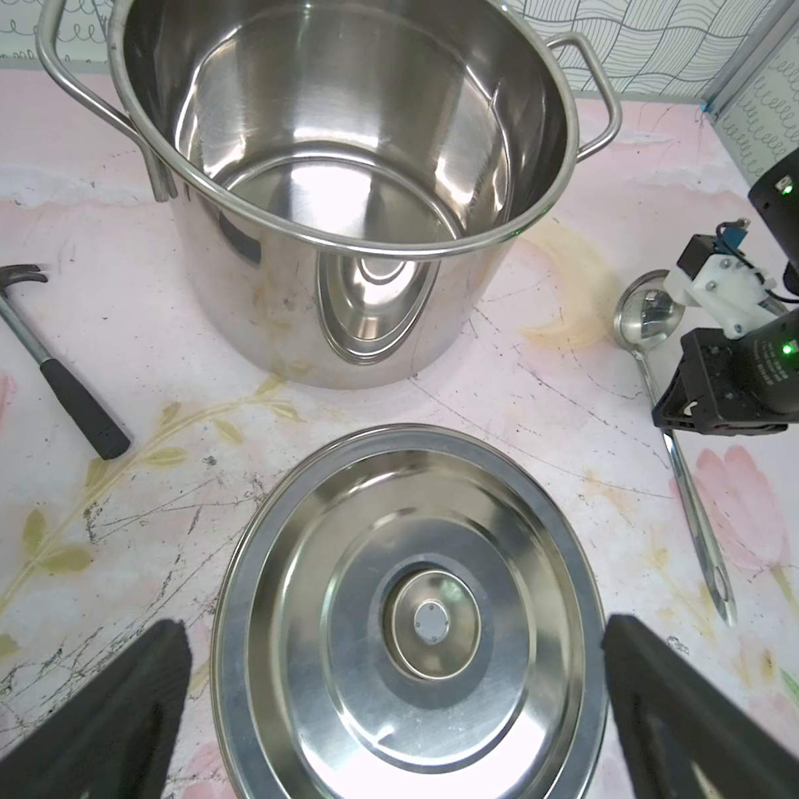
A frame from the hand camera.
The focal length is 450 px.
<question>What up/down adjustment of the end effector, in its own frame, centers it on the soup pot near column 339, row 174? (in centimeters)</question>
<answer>6.6 centimeters up</answer>
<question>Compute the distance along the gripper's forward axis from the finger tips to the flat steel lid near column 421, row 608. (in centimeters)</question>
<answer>about 13.6 centimeters</answer>
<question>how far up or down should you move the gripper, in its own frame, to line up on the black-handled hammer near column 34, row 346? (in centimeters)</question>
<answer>2.8 centimeters down</answer>
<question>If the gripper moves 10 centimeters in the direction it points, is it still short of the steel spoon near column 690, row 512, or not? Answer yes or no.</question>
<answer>yes</answer>
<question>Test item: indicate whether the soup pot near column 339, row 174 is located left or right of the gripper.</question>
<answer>left</answer>
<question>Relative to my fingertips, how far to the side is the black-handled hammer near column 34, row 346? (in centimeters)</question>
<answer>25.2 centimeters left</answer>
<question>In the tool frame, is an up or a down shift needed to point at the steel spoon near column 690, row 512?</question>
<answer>down</answer>
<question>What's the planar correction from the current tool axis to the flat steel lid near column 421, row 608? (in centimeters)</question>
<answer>1.7 centimeters right and 16.0 centimeters down</answer>
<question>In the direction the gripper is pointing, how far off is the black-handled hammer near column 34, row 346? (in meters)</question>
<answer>about 0.230 meters</answer>
